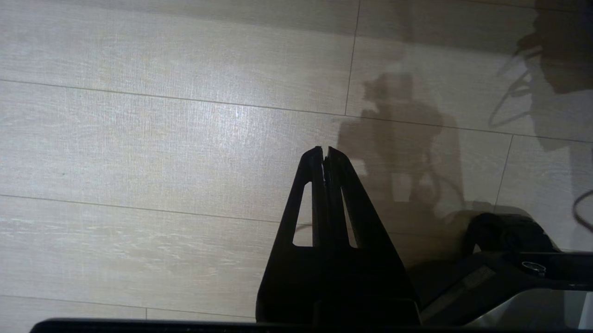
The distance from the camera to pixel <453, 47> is forty-seven centimetres.
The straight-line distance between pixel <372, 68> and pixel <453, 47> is thirteen centimetres.
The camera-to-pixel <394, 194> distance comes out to fifty-two centimetres.
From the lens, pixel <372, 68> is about forty-eight centimetres away.
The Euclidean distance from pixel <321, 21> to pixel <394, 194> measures thirty-one centimetres.
